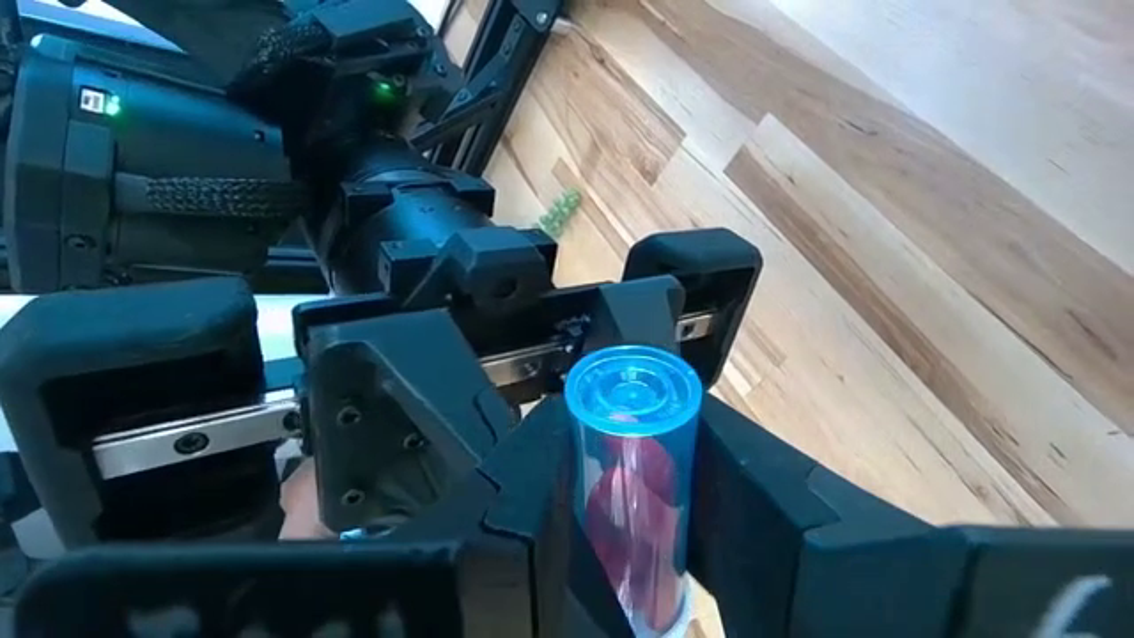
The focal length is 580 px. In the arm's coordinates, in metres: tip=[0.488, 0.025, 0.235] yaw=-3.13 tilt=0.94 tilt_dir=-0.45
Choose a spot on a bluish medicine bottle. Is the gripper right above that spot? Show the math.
Bluish medicine bottle: at (629, 459)
Going straight down, the gripper lands at: (1006, 363)
Offset right in the image ≈ 0.017 m, after correcting for the viewing angle (in raw pixels, the point is left of the landing spot)
Offset up in the image ≈ -0.002 m
Image right, in the arm's axes = (cos(yaw), sin(yaw)) = (cos(-3.13), sin(-3.13)) = (-1.000, -0.012)
Image up, in the arm's axes = (-sin(yaw), cos(yaw)) = (0.012, -1.000)
Move = offset right × image right + offset up × image up = 0.017 × (-1.000, -0.012) + (-0.002) × (0.012, -1.000) = (-0.017, 0.002) m
New position = tip + move = (0.488, 0.025) + (-0.017, 0.002) = (0.471, 0.027) m
Length of the move = √((-0.017)² + 0.002²) = 0.017 m
Lined up (within 0.02 m)? 0.017 < 0.02, so yes
